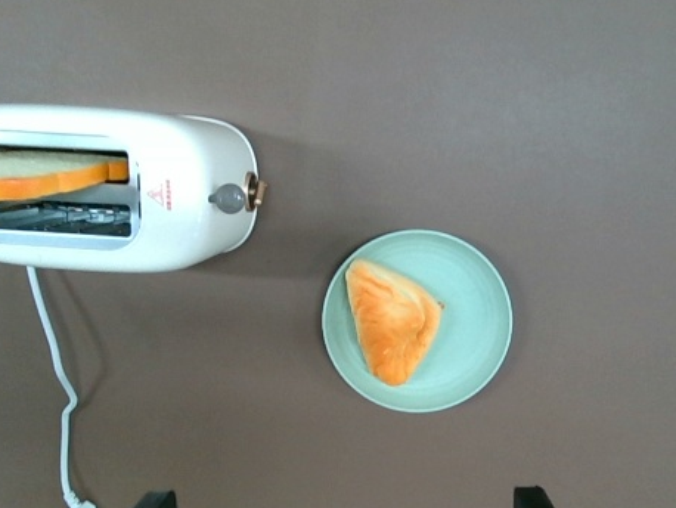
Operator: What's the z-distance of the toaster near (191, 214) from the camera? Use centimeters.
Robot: 46.1 cm.
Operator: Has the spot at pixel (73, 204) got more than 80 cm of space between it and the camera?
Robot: No.
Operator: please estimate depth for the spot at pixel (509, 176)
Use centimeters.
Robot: 57.3 cm.
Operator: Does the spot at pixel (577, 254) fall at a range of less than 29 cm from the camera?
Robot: No.
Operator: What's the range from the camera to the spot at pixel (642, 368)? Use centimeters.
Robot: 58.3 cm.
